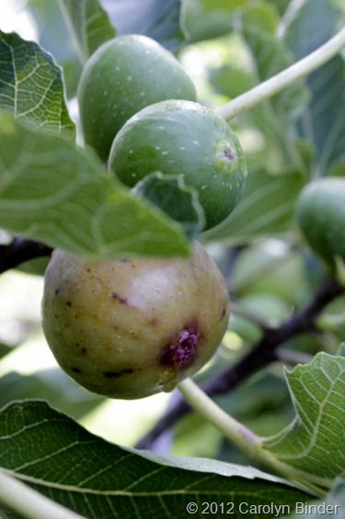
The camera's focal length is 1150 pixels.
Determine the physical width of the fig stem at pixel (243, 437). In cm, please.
0.5 centimetres
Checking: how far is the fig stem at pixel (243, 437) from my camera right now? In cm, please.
28.9 centimetres
